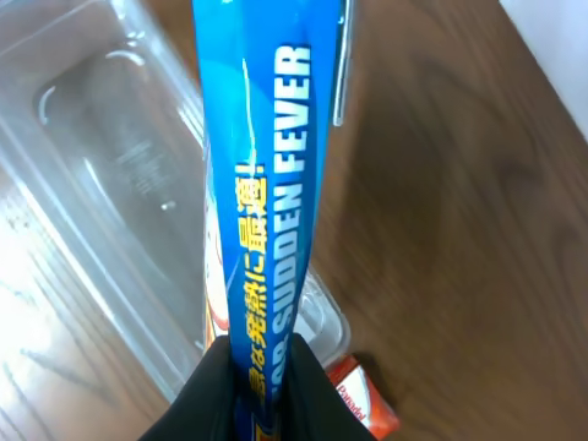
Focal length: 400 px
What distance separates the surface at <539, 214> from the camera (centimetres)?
43.2
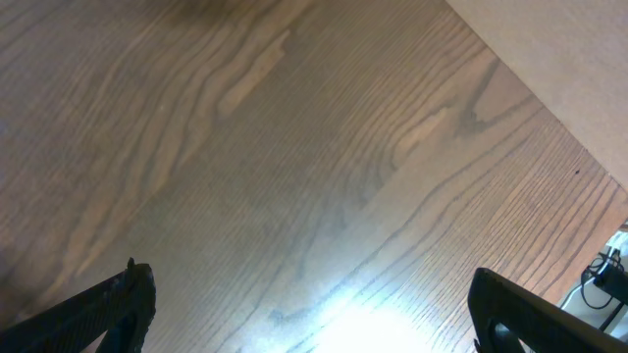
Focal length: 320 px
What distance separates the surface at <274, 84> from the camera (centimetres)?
35.0
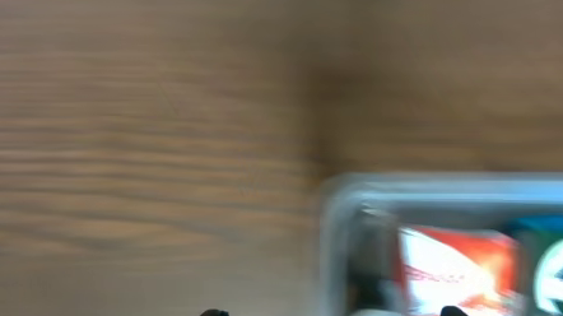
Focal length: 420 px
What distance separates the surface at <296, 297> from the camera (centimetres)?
26.8
